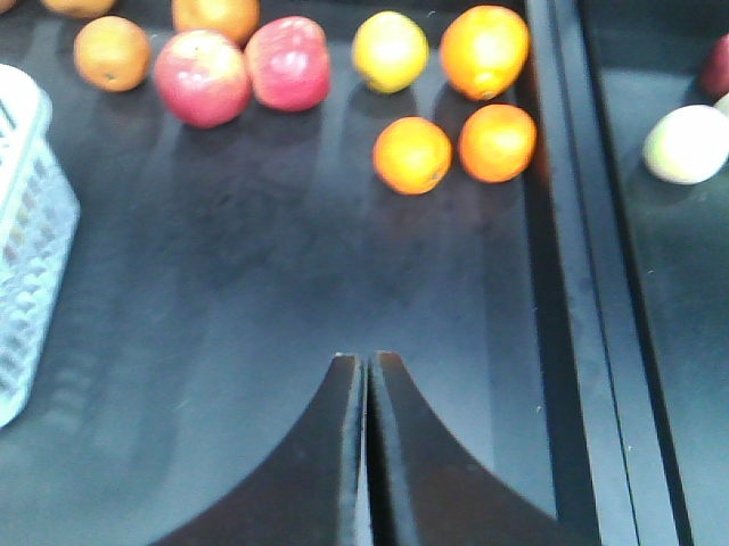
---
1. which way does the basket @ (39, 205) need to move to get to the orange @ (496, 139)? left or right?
Right
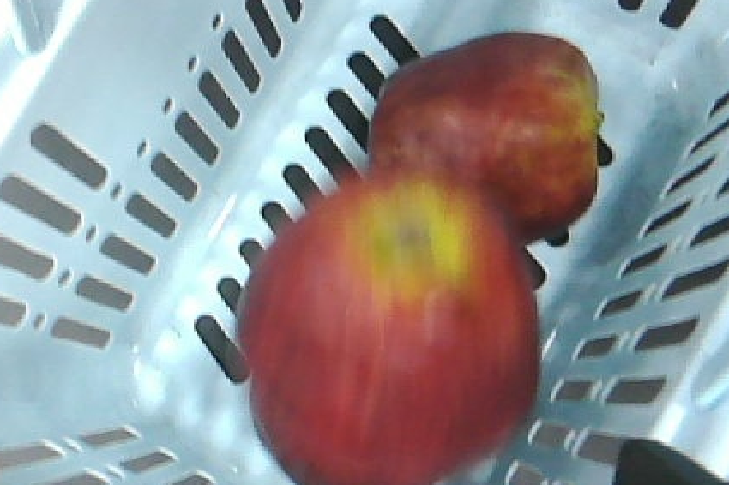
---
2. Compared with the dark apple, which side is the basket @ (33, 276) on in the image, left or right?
Left
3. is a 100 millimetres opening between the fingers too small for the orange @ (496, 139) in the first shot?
Nope
